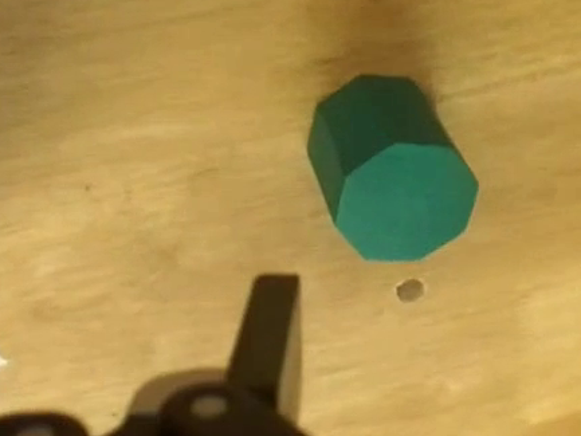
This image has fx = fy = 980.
approx. length of the green block seen at [399, 184] - 51 mm
the green block seen at [399, 184] est. width - 36 mm
